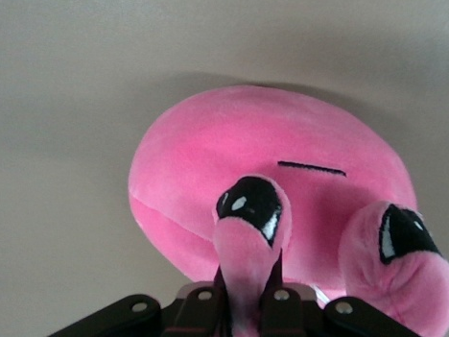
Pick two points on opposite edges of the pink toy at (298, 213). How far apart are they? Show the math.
Physical span ≈ 15.9 cm
Endpoints: (134, 215), (418, 213)
Span in pixels = √((418 - 134)² + (215 - 213)²) = 284 px
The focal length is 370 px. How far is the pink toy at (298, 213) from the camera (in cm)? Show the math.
Distance from the camera = focal length × physical span / span in pixels = 370 × 15.9 / 284 = 20.7 cm
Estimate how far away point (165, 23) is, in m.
0.274
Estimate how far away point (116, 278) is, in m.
0.347
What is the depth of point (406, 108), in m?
0.306
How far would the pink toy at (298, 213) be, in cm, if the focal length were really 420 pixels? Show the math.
Distance from the camera = focal length × physical span / span in pixels = 420 × 15.9 / 284 = 23.5 cm
